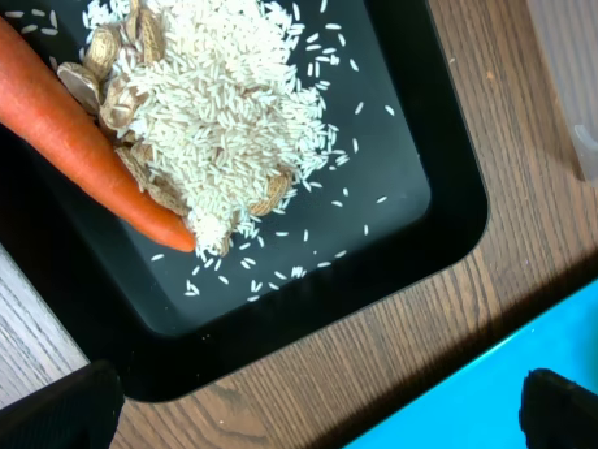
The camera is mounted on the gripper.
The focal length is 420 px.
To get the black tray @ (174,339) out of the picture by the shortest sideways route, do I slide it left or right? Left
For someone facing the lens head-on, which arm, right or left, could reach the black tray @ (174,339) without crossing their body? Right
